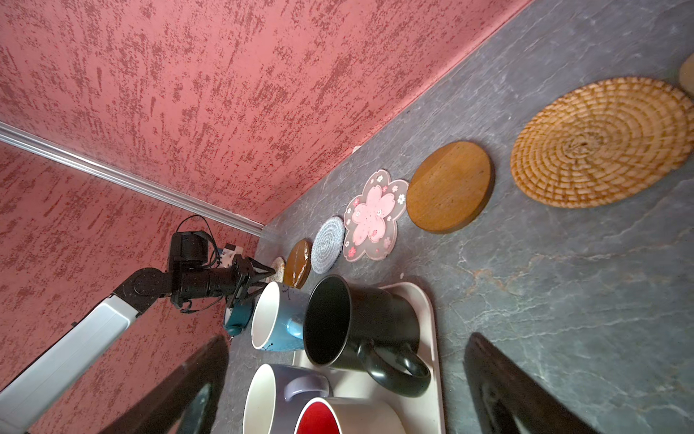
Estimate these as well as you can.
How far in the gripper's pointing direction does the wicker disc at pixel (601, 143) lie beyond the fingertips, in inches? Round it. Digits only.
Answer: 5
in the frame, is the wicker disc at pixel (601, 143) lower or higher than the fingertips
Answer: higher
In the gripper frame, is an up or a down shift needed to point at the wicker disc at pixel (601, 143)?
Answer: up
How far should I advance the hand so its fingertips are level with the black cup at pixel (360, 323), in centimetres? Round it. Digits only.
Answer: 9
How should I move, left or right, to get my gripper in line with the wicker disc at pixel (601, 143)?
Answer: right
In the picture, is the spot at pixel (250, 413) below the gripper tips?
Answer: yes
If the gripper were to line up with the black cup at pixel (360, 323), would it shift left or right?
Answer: right
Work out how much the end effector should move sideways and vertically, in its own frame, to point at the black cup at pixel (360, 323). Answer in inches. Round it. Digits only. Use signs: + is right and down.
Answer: 1, 4
